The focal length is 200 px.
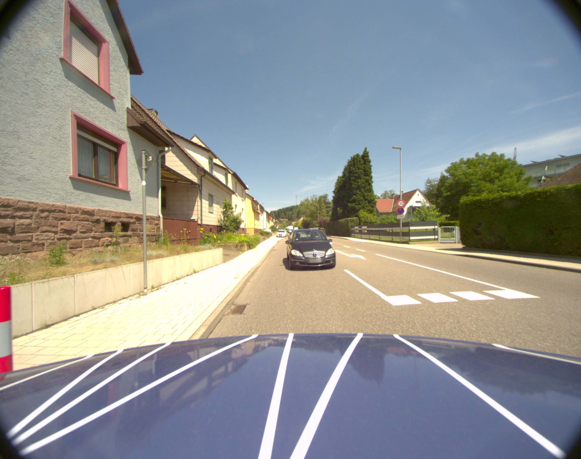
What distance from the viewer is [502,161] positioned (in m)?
39.8

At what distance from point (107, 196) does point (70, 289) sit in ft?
14.1

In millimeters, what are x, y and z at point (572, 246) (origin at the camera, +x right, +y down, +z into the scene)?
(9679, 516, 7032)

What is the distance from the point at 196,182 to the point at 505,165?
54.6 meters

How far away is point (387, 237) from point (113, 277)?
20272 millimetres

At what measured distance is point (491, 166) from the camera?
40.5 m

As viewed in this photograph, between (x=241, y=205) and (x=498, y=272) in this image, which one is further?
(x=241, y=205)

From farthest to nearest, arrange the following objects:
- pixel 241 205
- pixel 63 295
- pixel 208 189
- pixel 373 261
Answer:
pixel 241 205 > pixel 208 189 > pixel 373 261 > pixel 63 295

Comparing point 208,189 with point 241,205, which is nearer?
point 208,189

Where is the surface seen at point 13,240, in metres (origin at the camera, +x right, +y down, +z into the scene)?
(-5.63, 0.18, 4.13)

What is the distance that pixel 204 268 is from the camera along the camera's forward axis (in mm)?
7292

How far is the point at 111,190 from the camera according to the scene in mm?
6390

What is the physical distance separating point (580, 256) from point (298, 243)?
9651 millimetres

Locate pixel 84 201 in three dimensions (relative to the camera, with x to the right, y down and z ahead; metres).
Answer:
(-5.72, -0.83, 5.64)

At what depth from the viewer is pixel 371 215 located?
1180 inches

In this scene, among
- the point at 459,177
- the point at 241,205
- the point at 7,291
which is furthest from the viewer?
the point at 459,177

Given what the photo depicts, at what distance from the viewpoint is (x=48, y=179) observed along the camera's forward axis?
4765mm

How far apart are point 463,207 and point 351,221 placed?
63.9ft

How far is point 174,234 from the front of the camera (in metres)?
10.2

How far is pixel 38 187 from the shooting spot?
4561 millimetres

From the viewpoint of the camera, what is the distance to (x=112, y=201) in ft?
21.5

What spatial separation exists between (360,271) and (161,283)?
20.9 feet

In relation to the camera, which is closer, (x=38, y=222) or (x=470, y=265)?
(x=38, y=222)
